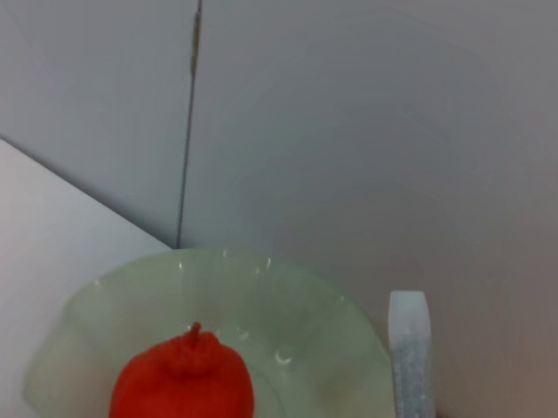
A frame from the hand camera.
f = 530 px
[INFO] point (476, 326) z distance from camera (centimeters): 34
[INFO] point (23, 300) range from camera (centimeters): 41
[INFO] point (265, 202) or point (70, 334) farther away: point (265, 202)
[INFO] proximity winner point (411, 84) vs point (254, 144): point (411, 84)
